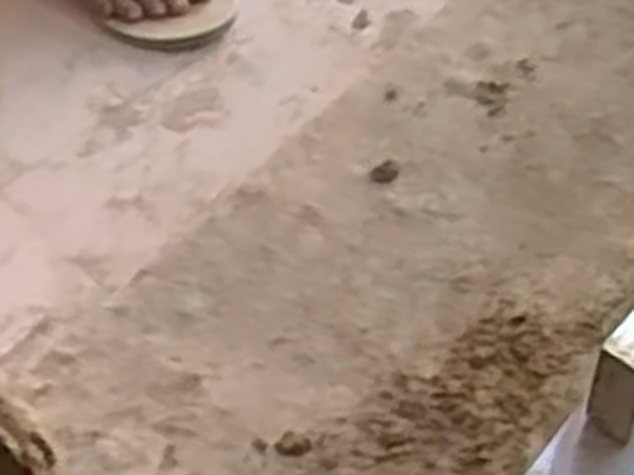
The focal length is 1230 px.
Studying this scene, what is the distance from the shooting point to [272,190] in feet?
2.79

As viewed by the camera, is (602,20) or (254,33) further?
(254,33)

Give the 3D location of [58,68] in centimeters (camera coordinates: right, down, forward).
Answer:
(-24.1, -15.9, 118.5)

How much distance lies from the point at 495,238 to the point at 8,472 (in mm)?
382

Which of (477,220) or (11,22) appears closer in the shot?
(477,220)

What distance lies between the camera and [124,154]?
3.562ft

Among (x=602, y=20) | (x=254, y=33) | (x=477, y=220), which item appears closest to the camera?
(x=477, y=220)

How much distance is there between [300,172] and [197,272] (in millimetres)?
105

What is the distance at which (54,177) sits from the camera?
1.09 meters

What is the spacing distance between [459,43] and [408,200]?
0.16 m

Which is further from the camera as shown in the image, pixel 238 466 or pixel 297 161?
pixel 297 161

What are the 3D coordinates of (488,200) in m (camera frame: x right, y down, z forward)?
(0.118, -0.025, 0.838)

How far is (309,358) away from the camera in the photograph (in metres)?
0.77

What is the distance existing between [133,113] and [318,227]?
370 mm

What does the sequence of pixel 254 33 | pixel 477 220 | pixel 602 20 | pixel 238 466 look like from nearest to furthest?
pixel 238 466
pixel 477 220
pixel 602 20
pixel 254 33

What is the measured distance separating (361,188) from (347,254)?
5.6 centimetres

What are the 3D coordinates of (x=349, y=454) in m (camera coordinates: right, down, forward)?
(0.019, 0.126, 0.726)

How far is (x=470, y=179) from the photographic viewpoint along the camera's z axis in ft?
2.79

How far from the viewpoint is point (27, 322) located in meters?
1.01

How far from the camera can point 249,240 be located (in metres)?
0.82

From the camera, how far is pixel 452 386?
74.8cm

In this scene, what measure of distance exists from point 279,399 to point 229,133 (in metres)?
0.40

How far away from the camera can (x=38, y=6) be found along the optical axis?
1.23 m
